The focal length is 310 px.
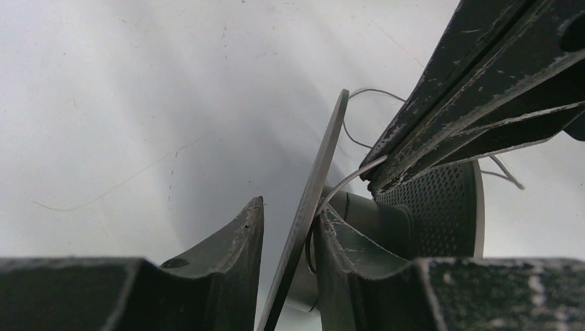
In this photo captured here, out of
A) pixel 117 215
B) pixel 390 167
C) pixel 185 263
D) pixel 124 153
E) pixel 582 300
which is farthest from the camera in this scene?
pixel 124 153

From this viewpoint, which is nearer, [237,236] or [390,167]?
[237,236]

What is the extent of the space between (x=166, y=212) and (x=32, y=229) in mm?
124

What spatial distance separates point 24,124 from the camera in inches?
12.80

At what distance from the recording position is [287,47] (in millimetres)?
377

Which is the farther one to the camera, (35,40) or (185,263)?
(35,40)

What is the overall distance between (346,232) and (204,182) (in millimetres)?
243

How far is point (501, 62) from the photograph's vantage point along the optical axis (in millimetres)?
91

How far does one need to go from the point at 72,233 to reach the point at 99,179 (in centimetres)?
5.6

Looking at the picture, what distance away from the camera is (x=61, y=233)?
29.2cm

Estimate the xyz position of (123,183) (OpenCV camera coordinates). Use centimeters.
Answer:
(-17.0, 1.8, 31.2)

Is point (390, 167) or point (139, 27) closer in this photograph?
point (390, 167)

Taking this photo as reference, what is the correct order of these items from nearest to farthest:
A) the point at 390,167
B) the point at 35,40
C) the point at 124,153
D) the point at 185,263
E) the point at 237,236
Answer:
the point at 185,263 < the point at 237,236 < the point at 390,167 < the point at 124,153 < the point at 35,40

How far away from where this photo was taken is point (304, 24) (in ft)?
1.283

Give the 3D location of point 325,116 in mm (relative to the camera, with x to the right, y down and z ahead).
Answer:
(37, -54, 350)

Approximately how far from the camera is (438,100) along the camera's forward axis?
10.6 centimetres

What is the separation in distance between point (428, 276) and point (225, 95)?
34.2 centimetres

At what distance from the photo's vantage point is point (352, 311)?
2.15 inches

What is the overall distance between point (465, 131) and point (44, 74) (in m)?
0.422

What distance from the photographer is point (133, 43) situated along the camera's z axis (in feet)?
1.201

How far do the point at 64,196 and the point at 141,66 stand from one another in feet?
0.530

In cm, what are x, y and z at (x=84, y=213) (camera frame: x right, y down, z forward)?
(-20.2, 4.7, 30.0)

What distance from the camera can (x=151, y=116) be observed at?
33.7 centimetres
